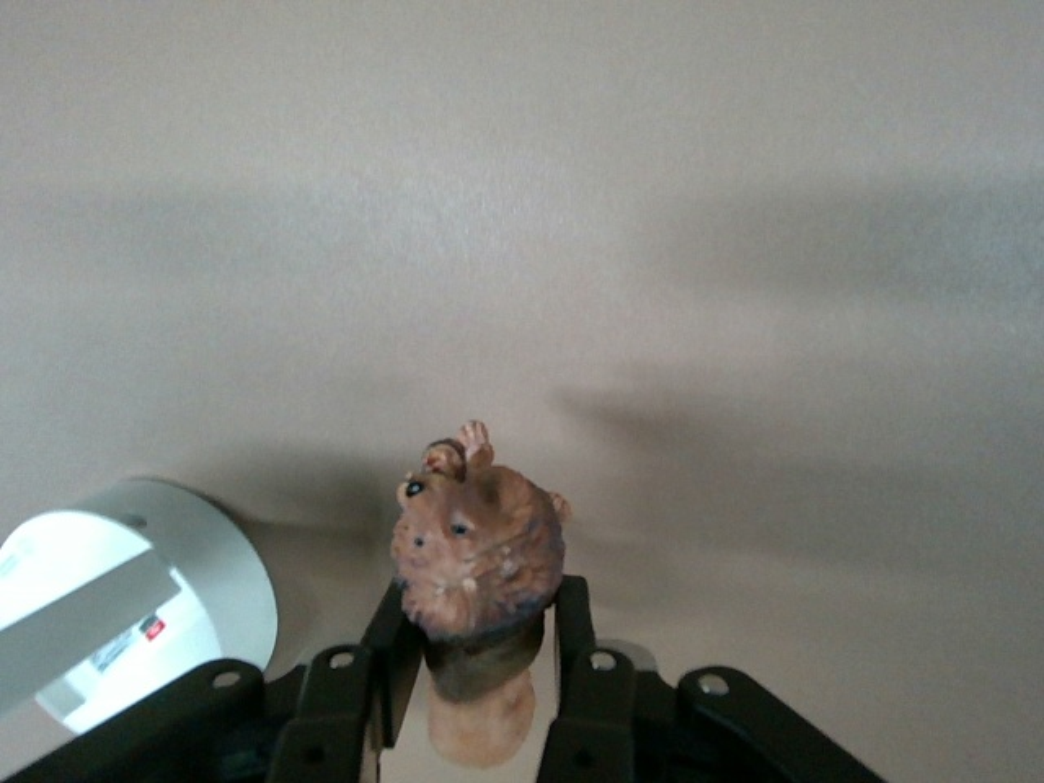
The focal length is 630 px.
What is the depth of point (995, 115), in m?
0.18
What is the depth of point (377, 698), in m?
0.12
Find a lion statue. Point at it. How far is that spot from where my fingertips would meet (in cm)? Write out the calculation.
Where the fingertips would meet: pixel (487, 637), depth ≈ 16.4 cm
Lion statue: pixel (475, 563), depth ≈ 11.5 cm
Forward = object depth - fingertip depth = 11.5 - 16.4 = -4.9 cm
Right of the fingertips ≈ 0.1 cm
Down from the fingertips ≈ -3.2 cm
Distance = sqrt(forward^2 + right^2 + down^2) = sqrt((-4.9)^2 + 0.1^2 + (-3.2)^2) = 5.9 cm
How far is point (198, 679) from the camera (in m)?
0.11
